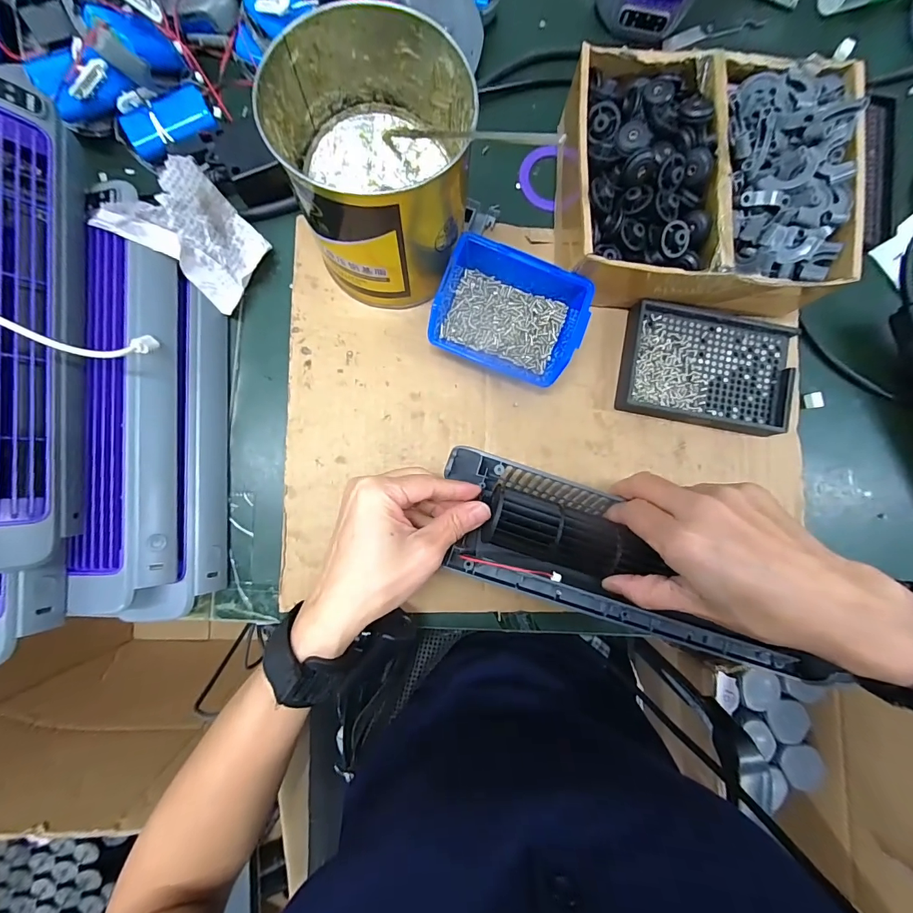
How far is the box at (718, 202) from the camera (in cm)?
31.5
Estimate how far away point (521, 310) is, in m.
0.297
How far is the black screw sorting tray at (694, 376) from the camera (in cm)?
34.5
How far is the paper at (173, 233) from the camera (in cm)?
30.2
